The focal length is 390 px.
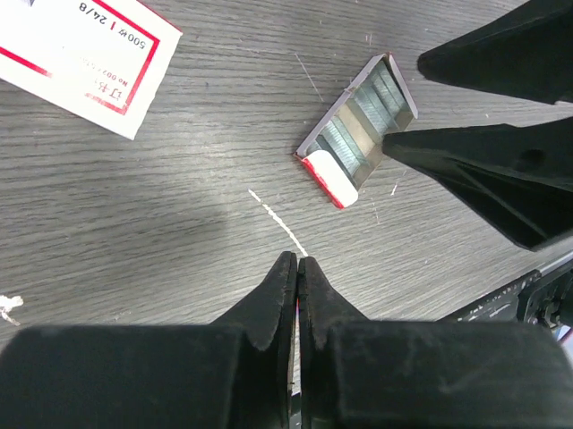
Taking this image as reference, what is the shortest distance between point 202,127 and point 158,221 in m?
0.040

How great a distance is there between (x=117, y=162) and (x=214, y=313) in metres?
0.080

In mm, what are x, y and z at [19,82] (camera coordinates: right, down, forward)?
(-72, -36, 106)

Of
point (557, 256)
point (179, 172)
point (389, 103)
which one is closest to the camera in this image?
point (179, 172)

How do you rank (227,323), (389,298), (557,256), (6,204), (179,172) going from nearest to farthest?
(227,323) → (6,204) → (179,172) → (389,298) → (557,256)

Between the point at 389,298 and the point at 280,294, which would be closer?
the point at 280,294

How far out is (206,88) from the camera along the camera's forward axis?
149 mm

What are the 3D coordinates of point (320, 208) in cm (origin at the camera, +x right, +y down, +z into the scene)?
(1.7, -0.3, 19.8)

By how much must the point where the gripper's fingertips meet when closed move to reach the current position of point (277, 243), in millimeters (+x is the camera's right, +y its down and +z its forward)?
(-7, -5, 38)

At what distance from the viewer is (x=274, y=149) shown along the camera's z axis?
0.568 ft

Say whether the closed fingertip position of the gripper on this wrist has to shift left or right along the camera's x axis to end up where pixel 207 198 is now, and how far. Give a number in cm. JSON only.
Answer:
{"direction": "left", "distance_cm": 3.6}

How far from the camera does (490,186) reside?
0.148 meters

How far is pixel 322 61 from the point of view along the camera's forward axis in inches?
6.91

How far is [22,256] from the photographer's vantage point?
12.8 cm

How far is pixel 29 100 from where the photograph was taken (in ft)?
0.389

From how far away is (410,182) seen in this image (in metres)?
0.236

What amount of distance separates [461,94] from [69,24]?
8.64 inches

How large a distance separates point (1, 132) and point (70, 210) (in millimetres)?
30

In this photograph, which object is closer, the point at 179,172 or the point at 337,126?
the point at 179,172

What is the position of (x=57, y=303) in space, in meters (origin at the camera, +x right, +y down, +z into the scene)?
(-0.081, 0.031, 0.138)

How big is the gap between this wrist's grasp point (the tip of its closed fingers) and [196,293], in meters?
0.049

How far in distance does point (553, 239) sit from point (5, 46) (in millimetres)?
182

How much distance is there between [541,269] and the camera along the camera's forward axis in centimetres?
41.1

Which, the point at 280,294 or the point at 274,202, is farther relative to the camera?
the point at 274,202

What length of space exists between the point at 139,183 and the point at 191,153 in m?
0.023

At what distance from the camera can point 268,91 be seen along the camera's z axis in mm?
164

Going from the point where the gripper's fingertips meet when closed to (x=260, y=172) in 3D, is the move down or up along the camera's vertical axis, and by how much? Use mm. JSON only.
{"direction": "up", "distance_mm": 37}
